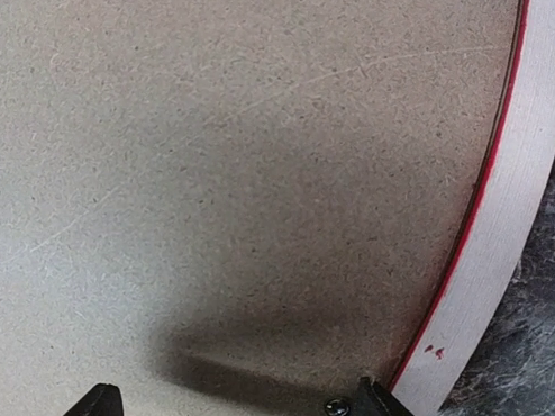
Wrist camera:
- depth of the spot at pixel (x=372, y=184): 9.4 cm.
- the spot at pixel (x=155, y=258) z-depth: 10.5 cm.
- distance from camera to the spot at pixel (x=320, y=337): 10.2 cm.
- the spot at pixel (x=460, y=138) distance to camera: 8.8 cm.
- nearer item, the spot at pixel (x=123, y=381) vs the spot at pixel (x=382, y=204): The spot at pixel (x=382, y=204).
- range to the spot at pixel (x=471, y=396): 10.2 cm.
